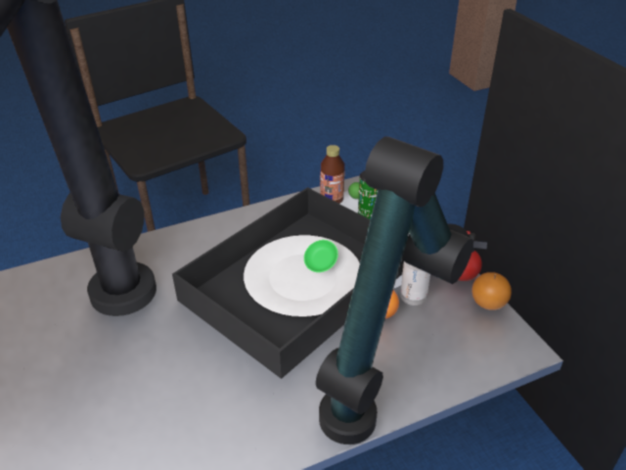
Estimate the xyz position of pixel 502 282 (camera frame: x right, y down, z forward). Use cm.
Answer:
(37.2, 9.3, 125.0)

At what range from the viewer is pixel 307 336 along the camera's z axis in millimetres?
1159

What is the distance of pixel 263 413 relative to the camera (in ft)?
3.60

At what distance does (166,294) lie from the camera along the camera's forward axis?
4.351 feet

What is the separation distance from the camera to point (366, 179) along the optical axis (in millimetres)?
876

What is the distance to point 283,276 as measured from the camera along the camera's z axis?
1.35 m

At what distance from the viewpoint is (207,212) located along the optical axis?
2.67 metres

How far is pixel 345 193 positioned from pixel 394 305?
1.451 ft

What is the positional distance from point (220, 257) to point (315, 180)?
154.1 centimetres

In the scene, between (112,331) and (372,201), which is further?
(372,201)

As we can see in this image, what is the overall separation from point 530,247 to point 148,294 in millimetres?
1014

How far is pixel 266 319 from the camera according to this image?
49.72 inches

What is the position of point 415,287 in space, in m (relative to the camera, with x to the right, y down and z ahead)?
(0.204, 0.104, 1.264)

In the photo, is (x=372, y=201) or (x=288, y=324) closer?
(x=288, y=324)

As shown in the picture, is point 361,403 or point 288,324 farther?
point 288,324

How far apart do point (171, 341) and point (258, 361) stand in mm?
180

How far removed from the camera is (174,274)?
4.136ft

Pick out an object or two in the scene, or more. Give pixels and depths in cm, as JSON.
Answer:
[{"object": "plate", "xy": [293, 282], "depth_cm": 133.9}, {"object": "bottle", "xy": [333, 174], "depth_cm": 150.3}]
